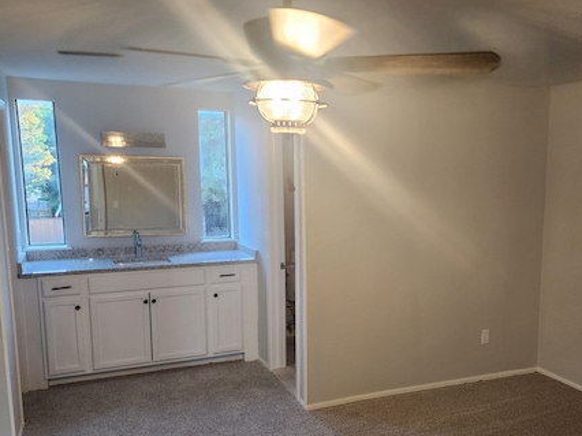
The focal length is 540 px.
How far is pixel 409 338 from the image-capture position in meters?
3.75

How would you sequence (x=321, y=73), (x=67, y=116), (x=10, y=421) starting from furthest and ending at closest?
(x=67, y=116)
(x=10, y=421)
(x=321, y=73)

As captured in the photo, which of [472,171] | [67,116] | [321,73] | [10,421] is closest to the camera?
[321,73]

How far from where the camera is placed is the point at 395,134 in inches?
142

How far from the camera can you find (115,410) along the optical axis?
3644 mm

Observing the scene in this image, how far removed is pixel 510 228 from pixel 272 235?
1835mm

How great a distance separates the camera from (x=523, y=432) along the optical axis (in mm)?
3095

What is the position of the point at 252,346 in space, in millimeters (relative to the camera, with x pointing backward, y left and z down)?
(-4568, 326, 1099)

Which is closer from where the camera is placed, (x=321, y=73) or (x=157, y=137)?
(x=321, y=73)

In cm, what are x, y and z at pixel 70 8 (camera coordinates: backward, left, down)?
(-225, 85, -81)

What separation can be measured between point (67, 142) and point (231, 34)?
8.02ft

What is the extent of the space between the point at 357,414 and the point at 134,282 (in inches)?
77.4

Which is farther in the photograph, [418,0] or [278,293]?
[278,293]

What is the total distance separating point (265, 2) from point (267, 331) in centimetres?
292

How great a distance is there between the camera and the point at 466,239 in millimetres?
3824

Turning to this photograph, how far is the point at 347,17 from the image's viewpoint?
2.22m

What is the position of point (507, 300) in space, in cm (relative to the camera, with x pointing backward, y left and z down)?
(-398, -168, 63)

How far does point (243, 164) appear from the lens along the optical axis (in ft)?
15.4

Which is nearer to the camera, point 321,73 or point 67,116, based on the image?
point 321,73

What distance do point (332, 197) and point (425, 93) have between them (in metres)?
0.96

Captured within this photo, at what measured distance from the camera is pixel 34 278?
13.0ft

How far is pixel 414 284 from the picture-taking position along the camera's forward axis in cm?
374

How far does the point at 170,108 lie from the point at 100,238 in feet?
4.03
